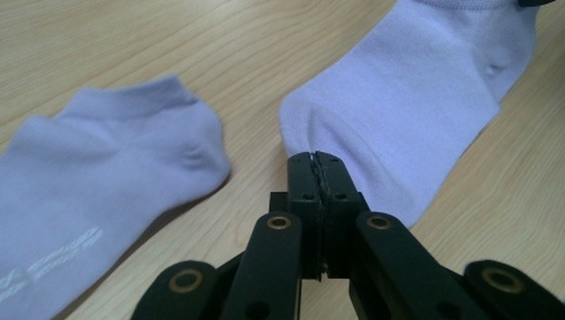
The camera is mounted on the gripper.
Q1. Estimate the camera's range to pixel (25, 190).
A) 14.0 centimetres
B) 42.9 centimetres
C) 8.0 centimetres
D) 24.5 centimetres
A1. A) 14.0 centimetres

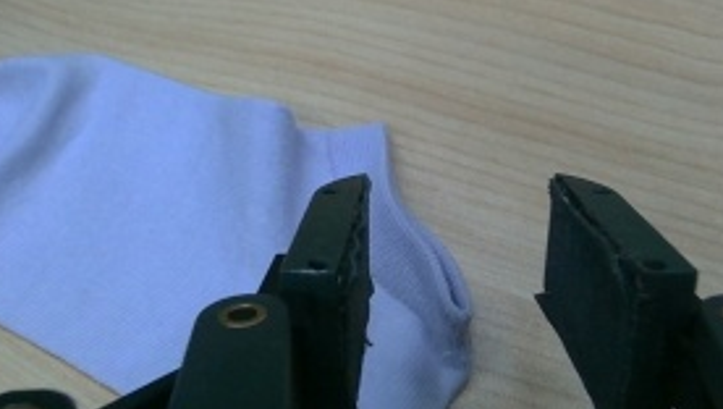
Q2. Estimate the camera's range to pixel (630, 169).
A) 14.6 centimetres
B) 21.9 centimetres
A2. A) 14.6 centimetres

